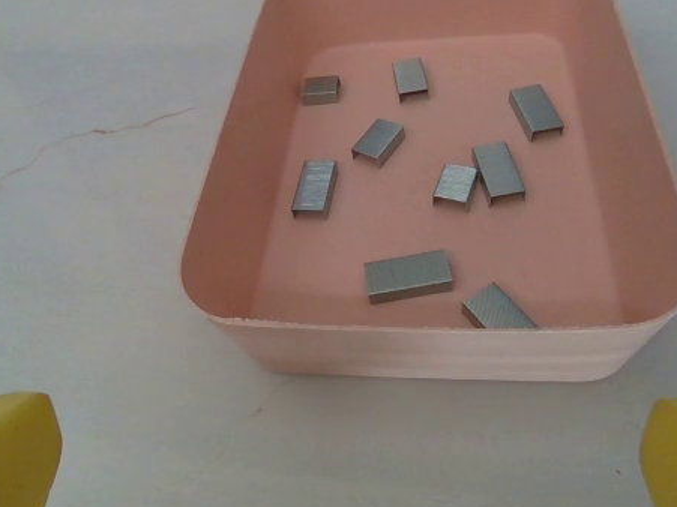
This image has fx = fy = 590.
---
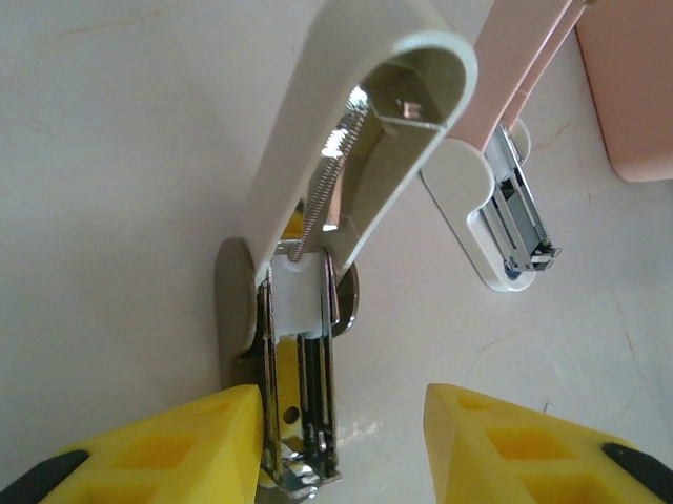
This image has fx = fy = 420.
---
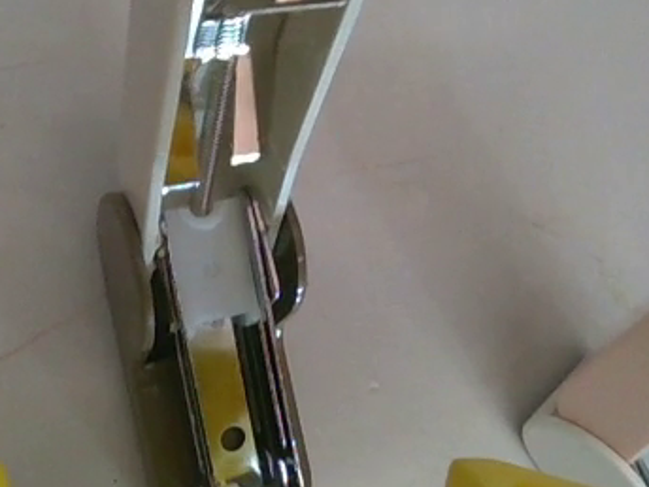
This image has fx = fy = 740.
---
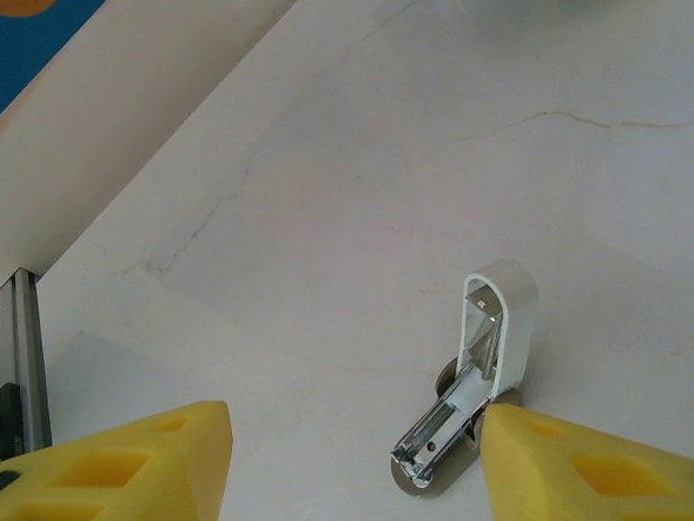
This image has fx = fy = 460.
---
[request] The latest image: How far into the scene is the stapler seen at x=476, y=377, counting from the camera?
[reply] 18.9 cm
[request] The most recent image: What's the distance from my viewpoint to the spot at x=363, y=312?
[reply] 26.8 cm
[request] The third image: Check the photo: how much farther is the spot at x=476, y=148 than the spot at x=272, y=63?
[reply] 7.2 cm
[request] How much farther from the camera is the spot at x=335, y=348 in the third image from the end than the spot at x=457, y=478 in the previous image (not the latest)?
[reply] 2.7 cm
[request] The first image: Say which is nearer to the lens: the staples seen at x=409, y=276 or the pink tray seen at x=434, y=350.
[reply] the pink tray
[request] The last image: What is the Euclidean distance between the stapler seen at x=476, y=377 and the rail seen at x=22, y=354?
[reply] 47.4 cm
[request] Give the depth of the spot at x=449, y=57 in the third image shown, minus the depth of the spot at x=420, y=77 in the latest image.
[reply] -19.1 cm
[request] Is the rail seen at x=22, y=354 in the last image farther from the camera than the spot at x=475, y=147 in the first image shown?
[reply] yes
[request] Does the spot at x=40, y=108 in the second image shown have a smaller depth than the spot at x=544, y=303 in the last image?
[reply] yes
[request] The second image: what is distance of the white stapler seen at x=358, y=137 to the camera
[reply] 6.8 cm
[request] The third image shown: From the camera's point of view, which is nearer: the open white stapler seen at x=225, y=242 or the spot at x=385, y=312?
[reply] the open white stapler seen at x=225, y=242
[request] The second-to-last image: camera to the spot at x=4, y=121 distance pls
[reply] 11.9 cm
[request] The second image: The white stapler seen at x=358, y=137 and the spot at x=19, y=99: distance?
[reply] 7.5 cm
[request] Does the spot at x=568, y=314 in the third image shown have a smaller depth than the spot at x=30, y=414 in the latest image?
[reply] yes
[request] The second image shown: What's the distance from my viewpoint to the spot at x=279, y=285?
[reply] 9.3 cm
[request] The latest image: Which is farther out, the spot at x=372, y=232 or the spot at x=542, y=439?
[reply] the spot at x=372, y=232
